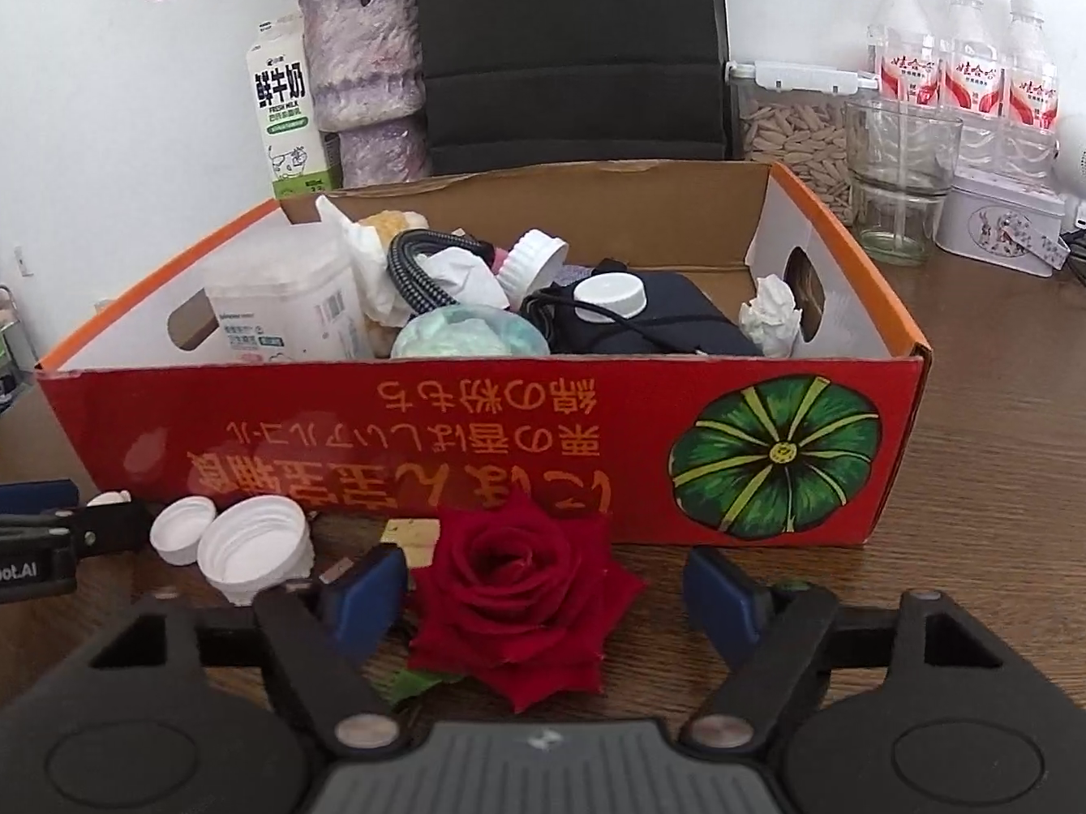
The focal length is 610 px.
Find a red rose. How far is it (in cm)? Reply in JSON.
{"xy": [522, 606], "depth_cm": 13.6}
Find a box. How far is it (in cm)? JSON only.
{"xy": [465, 443], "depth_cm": 16.9}
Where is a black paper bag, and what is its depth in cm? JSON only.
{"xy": [571, 14], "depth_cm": 39.7}
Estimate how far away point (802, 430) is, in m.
0.149
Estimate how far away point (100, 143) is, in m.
0.772
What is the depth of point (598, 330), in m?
0.222
